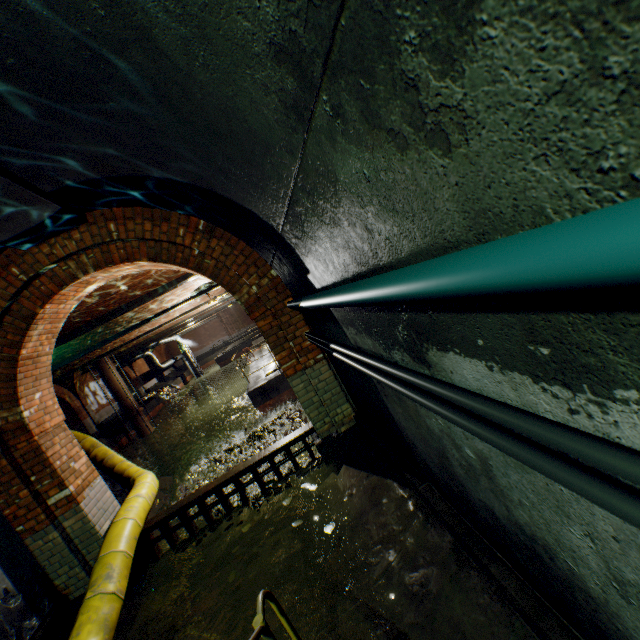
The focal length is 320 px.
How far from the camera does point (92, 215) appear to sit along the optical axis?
4.04m

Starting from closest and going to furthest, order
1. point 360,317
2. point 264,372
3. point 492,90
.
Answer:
point 492,90
point 360,317
point 264,372

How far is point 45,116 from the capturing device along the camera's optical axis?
86.3 inches

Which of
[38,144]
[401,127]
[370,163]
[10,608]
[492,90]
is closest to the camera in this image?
[492,90]

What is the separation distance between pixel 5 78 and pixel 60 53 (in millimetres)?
581

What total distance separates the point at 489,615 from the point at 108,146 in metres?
4.25

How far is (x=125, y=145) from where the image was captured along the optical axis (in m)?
2.49

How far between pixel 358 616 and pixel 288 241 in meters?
3.14

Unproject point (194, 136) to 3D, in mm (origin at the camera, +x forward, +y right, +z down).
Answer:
(1922, -754, -1102)

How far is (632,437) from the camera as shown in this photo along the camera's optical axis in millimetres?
674

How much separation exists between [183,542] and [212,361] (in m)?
43.0

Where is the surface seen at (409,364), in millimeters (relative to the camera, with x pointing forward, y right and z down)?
(1694, 474, 236)

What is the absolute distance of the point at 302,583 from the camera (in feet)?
11.2

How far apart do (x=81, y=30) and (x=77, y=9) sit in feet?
0.44

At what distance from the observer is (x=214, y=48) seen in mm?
1095

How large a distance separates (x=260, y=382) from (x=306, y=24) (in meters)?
12.6

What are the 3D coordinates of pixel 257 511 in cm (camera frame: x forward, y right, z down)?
(502, -98, 301)

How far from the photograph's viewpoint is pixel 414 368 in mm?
1657

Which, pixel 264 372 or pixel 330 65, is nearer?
pixel 330 65

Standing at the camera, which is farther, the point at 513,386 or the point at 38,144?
the point at 38,144

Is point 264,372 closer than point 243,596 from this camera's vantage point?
No

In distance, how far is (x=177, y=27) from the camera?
1.11m

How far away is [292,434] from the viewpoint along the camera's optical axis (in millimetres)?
5184
